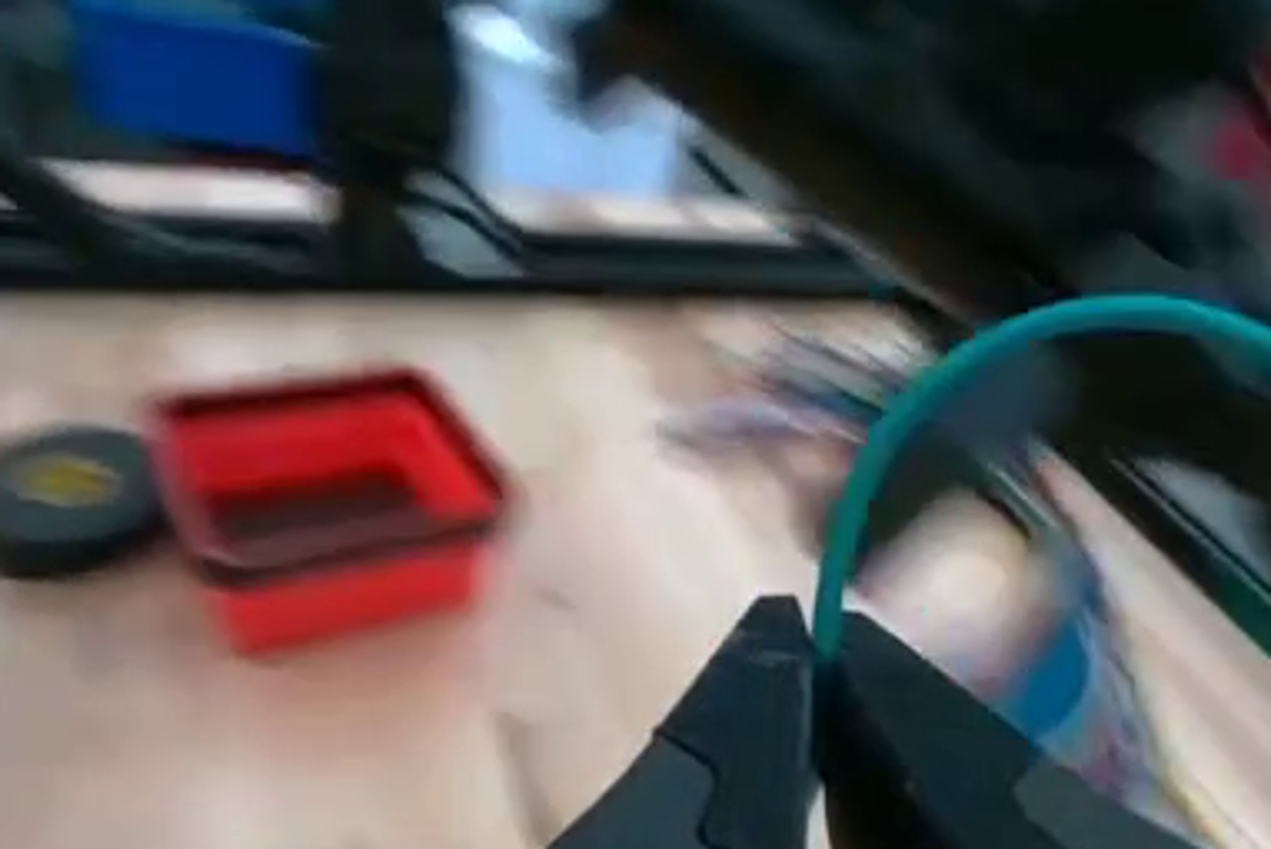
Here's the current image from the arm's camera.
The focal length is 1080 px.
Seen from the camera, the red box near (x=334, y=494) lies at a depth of 18.0 inches.
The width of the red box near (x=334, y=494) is 4.6 inches.
